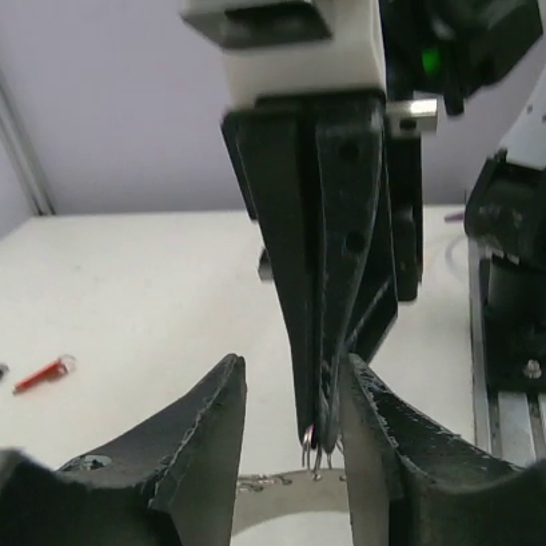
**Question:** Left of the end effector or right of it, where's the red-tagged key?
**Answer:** left

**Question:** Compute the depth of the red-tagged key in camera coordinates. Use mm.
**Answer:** about 514 millimeters

